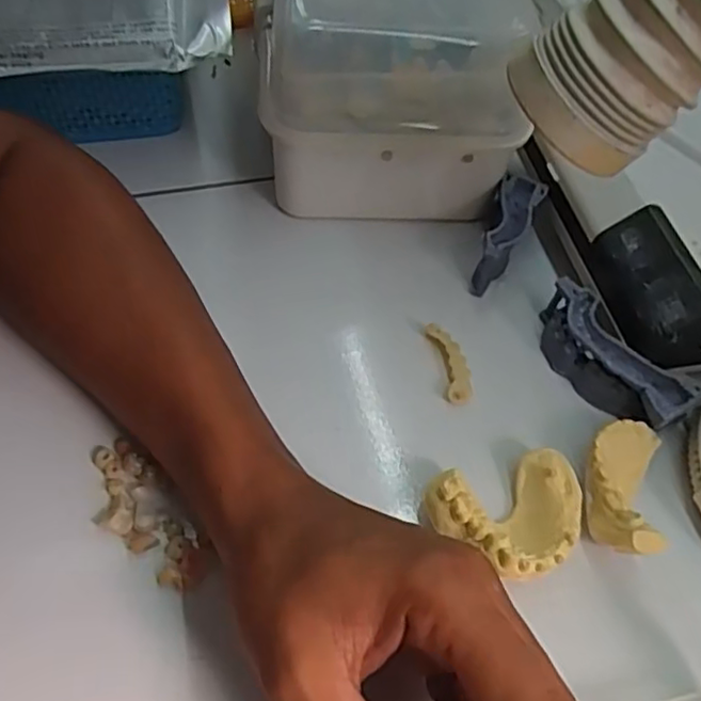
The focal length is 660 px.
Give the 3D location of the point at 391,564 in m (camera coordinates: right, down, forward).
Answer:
(0.013, 0.071, 0.228)

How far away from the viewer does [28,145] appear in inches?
12.52

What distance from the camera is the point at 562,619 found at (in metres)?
0.30

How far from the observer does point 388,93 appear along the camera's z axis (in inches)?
13.75

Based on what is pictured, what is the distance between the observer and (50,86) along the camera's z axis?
0.39 m

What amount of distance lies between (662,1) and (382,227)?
22.2 cm

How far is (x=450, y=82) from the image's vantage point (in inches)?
13.97

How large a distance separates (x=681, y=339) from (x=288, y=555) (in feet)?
0.71

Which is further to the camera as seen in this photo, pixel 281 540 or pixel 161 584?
pixel 161 584

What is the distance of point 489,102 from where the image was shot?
0.37 metres

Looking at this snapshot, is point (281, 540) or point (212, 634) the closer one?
point (281, 540)

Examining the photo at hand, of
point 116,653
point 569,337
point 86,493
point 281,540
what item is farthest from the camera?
point 569,337

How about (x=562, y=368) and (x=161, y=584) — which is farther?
(x=562, y=368)

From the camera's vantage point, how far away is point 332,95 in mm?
348

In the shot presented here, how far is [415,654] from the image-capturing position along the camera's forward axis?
272mm

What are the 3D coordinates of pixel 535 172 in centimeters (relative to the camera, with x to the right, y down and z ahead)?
(11.1, -10.9, 40.7)

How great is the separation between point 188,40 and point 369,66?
0.376 feet

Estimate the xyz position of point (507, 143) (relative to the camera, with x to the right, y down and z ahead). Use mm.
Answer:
(87, -116, 374)

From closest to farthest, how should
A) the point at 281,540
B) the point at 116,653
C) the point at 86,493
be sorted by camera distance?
the point at 281,540, the point at 116,653, the point at 86,493

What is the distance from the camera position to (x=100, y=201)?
1.048 ft

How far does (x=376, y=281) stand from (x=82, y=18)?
0.23m

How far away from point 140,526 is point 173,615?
0.135 ft

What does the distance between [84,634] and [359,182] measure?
0.900ft
